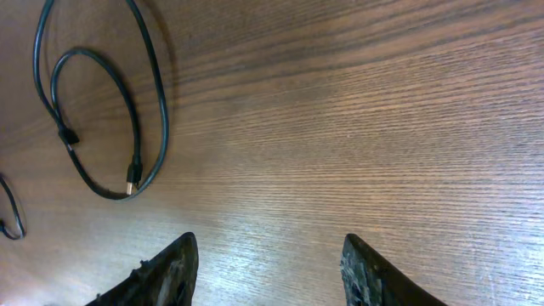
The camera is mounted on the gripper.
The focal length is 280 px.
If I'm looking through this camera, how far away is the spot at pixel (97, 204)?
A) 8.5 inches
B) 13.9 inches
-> B
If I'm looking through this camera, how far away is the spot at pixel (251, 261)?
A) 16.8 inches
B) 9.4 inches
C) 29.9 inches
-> B
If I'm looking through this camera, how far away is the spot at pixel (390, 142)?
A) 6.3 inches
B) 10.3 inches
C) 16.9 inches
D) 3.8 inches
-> A
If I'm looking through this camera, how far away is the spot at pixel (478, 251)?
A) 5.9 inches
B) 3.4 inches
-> A
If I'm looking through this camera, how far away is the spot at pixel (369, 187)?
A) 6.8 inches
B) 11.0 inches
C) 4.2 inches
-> A
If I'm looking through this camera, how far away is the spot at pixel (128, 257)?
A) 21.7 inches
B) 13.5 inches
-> B
